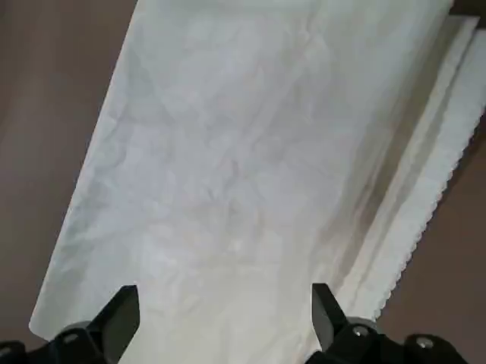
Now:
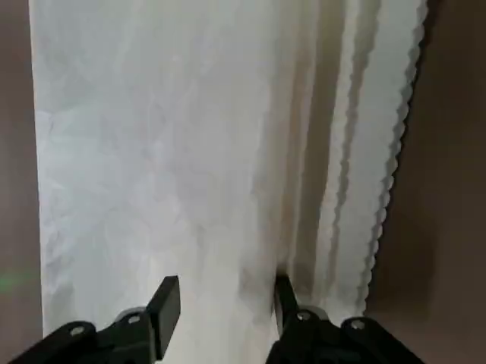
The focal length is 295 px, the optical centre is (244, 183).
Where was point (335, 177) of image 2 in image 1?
[364, 262]
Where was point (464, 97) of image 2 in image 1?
[455, 243]
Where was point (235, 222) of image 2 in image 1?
[279, 268]
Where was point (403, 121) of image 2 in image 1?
[416, 243]
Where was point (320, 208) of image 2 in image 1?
[348, 279]
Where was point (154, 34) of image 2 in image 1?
[247, 107]
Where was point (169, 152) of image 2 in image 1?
[234, 198]
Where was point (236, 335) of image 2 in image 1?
[254, 351]
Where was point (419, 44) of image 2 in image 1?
[437, 202]
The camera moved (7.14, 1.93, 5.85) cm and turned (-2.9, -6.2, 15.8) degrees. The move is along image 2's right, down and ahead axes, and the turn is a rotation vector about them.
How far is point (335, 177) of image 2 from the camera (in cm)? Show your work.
Same point in image 1: (364, 262)
Lens distortion: small
Without the rotation = (364, 262) rotated by (2.9, 6.2, -15.8) degrees = (417, 209)
Shift in x = 417 - 335 = 82 px
Pixels from centre = 417 - 244 = 173 px
Depth = (focal length · move right - pixels from centre · move ahead) / shift = (295 · 7.14 - 173 · 5.85) / 82 = (2106.3 - 1012.05) / 82 = 1094.25 / 82 = 13.3 cm
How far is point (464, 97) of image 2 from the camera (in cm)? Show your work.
Same point in image 1: (455, 243)
Lens distortion: small
Without the rotation = (455, 243) rotated by (2.9, 6.2, -15.8) degrees = (514, 163)
Shift in y = 163 - 97 = 66 px
Pixels from centre = 163 - 183 = -20 px
Depth = (focal length · move down - pixels from centre · move ahead) / shift = (295 · 1.93 - (-20) · 5.85) / 66 = (569.35 - (-117)) / 66 = 686.35 / 66 = 10.4 cm
